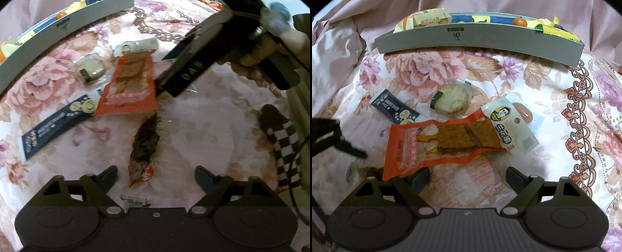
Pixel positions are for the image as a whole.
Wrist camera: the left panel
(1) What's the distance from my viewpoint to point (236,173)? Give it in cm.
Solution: 15.3
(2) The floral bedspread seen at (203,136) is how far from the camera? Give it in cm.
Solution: 17.6
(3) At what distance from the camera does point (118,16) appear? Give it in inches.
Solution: 8.7
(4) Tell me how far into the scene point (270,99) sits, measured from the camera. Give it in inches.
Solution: 8.6
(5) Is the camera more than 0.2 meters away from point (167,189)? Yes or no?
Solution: no
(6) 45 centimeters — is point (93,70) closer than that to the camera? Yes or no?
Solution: yes
